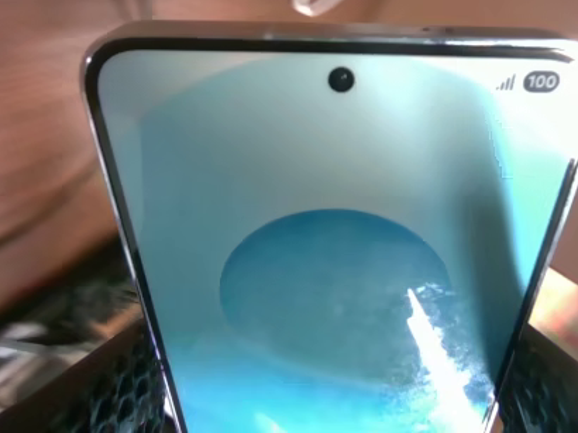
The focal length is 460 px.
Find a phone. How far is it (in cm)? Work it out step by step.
Location: (343, 160)
Edge pixels: (120, 226), (557, 233)
Span in pixels = √((557 - 120)² + (233 - 226)²) = 437 px
Actual span ≈ 6.9 cm
Distance = focal length · actual span / span in pixels = 460 · 6.9 / 437 = 7.3 cm
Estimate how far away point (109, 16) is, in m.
0.26
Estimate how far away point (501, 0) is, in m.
0.72
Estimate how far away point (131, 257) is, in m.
0.08
